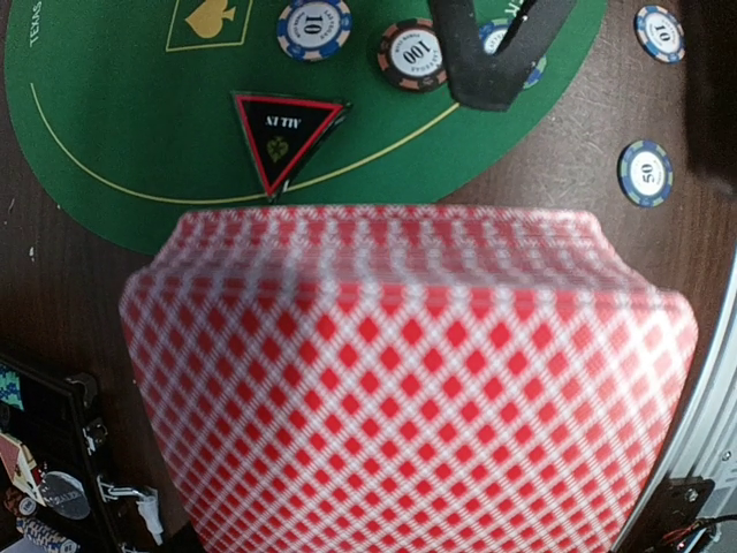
[request] Say the depth of the triangle marker. Roughly is fine. Answer unknown if you can't see it.
[reply] around 0.19 m
[request] From where this photo was taken, how far away is the blue-white chip @ (x=314, y=27)? Roughly is fine. Answer unknown if you can't see it.
[reply] around 0.17 m
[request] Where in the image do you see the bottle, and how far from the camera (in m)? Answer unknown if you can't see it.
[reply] unknown
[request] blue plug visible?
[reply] no
[request] What distance is the point at (x=156, y=99) from the camera at? Roughly is fine.
[reply] around 0.19 m
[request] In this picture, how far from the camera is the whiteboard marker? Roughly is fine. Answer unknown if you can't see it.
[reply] unknown
[request] Please report the distance between the lens and the point at (x=628, y=535). Roughly is fine.
[reply] around 0.25 m
